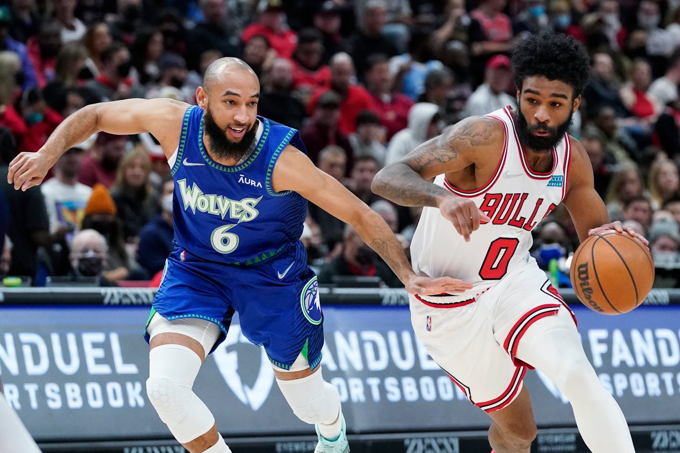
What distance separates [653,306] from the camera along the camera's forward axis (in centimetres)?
1418

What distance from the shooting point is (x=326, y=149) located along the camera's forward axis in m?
18.9

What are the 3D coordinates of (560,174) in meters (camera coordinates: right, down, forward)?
(1.09, -0.26, 9.73)

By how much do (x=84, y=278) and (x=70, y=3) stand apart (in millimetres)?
9581

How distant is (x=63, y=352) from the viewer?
12.3 m

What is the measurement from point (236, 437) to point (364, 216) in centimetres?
365

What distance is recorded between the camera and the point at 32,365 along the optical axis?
39.8 ft

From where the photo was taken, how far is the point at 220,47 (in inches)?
917

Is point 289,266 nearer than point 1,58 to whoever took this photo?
Yes

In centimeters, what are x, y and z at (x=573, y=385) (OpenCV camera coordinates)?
(103, 71, 870)

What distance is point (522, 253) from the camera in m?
9.99

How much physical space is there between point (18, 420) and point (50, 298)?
5.96 meters

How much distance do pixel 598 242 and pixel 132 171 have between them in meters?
8.98

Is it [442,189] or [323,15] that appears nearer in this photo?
[442,189]

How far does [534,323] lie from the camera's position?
365 inches

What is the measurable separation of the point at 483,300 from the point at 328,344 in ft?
11.7

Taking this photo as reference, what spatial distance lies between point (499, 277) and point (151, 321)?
1.75m

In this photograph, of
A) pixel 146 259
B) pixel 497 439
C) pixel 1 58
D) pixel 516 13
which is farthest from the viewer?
pixel 516 13

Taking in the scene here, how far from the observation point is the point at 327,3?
82.9ft

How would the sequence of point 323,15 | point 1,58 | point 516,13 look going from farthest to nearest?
point 516,13 > point 323,15 > point 1,58

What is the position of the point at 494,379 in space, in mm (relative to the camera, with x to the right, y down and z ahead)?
(769, 758, 9742)

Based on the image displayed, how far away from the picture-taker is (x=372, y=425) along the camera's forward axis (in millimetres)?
12906

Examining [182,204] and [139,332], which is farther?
[139,332]
